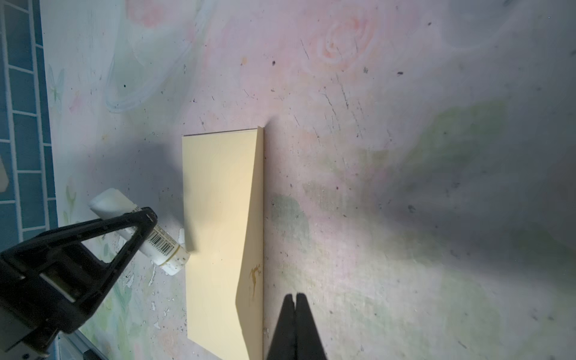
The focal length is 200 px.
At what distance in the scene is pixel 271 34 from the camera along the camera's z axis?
16.5 centimetres

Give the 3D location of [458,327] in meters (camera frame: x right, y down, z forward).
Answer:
(0.095, 0.074, 0.116)

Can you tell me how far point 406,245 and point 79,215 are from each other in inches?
22.36

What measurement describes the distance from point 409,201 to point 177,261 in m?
0.207

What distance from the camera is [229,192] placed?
7.72 inches

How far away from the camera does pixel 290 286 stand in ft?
0.555

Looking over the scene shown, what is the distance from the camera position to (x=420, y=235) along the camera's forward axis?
0.403ft

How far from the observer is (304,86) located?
0.153 meters

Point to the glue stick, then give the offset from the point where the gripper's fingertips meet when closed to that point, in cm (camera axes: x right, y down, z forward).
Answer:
(155,243), offset (-12.6, -0.3, 9.3)

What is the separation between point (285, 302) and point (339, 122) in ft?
0.364

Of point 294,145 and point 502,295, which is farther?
point 294,145

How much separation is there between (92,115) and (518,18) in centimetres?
51.2

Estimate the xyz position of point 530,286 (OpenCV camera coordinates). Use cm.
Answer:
(11.9, 4.6, 10.1)

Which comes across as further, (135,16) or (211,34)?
(135,16)

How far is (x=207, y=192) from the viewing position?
213mm

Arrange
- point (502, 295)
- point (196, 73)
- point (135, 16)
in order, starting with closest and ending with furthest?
point (502, 295) < point (196, 73) < point (135, 16)

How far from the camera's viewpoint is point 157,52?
0.242 m

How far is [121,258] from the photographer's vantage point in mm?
167
